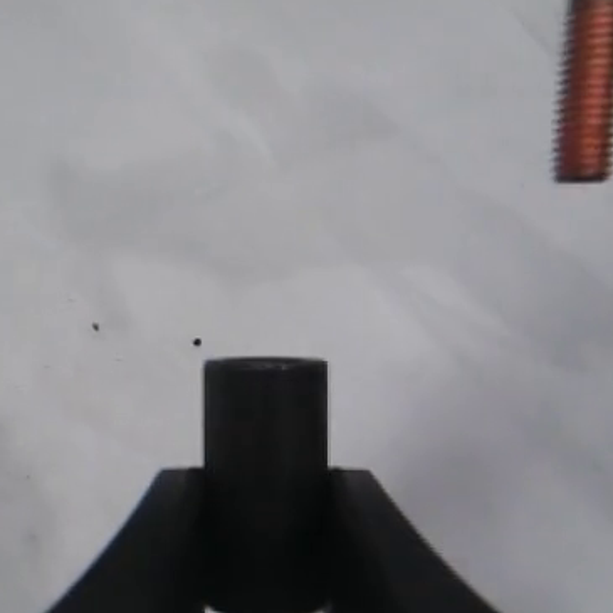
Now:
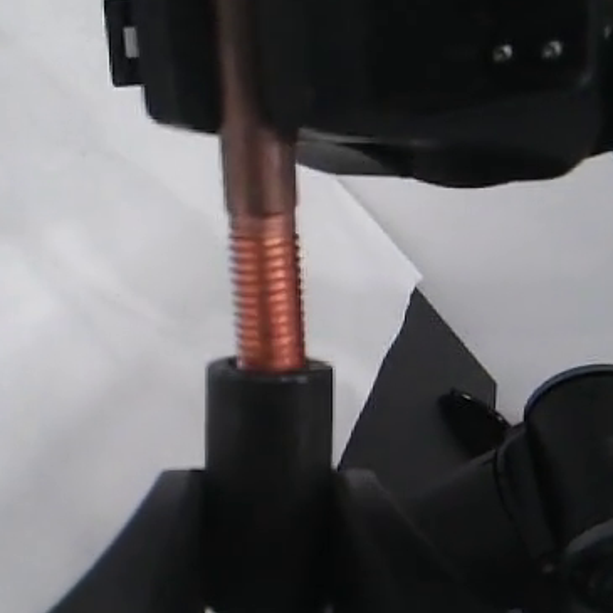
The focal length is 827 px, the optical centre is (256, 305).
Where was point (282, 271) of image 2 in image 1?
moved
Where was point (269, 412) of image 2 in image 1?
moved
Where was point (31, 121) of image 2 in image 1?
[438, 188]
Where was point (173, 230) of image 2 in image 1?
[579, 280]
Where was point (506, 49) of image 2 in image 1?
moved
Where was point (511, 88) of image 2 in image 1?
moved
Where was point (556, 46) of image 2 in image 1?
moved
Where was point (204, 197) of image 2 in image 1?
[606, 243]
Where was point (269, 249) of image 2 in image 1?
moved
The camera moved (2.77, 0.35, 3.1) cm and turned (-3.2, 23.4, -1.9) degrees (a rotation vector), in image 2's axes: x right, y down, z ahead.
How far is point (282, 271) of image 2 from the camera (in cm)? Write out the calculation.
Same point in image 1: it moved, so can't triangulate
Depth ~ 10.6 cm
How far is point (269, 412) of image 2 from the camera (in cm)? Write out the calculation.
Same point in image 1: it moved, so can't triangulate
Depth ~ 10.5 cm
